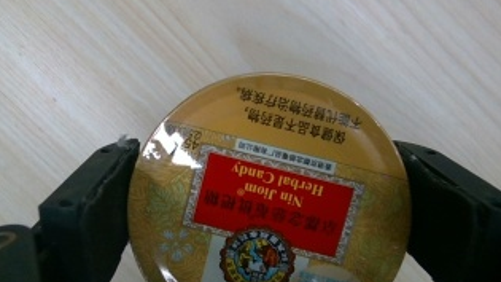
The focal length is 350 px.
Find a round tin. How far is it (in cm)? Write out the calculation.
Location: (269, 193)
Edges: (129, 202), (407, 202)
Span in pixels = 407 - 129 = 278 px
Real span ≈ 6.1 cm
Distance from the camera = focal length × real span / span in pixels = 350 × 6.1 / 278 = 7.7 cm
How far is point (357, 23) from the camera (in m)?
0.160
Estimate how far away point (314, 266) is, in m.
0.075
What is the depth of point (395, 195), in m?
0.075
